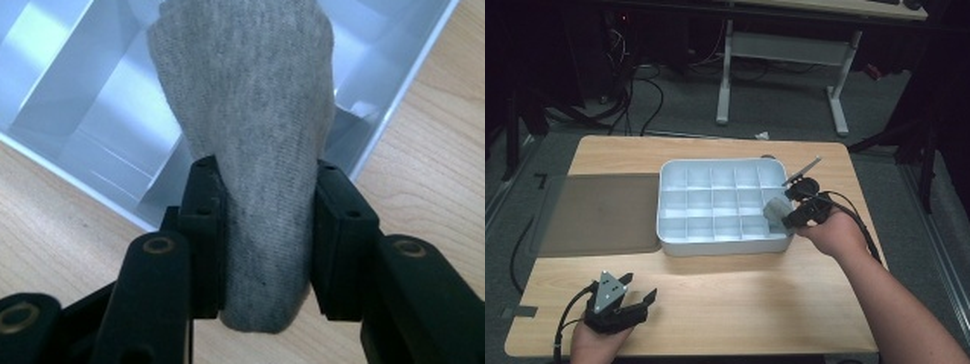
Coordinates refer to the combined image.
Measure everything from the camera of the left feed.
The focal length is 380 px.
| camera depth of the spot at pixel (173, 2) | 91 millimeters |
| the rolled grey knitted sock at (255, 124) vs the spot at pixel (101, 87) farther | The spot at pixel (101, 87) |
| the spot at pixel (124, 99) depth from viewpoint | 204 millimeters |
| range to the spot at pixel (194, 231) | 74 millimeters |
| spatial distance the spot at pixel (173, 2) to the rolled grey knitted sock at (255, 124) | 38 millimeters |
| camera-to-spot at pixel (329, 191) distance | 85 millimeters |
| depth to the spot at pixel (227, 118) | 85 millimeters |
